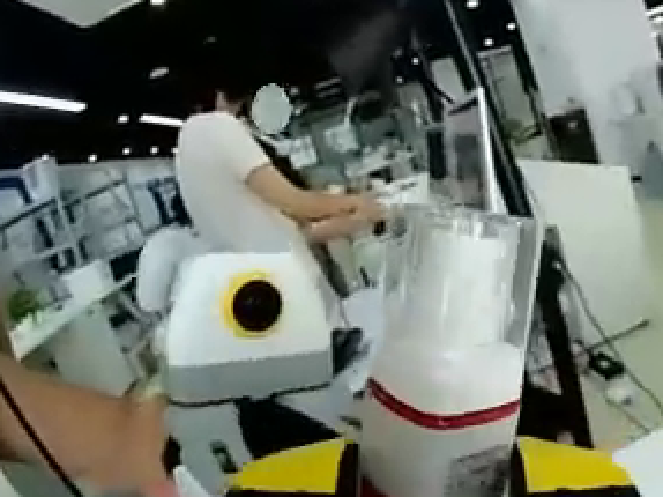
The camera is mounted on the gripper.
(1) Compared with the spot at column 204, row 144, is the bottle at column 435, row 414 closer to the camera? Yes or no?
Solution: yes
(2) what depth is the spot at column 472, row 428 at
I need it in m.
Solution: 0.09 m
(3) Compared with the spot at column 585, row 114, is the spot at column 539, row 197 farther from the camera? Yes or no?
Solution: no
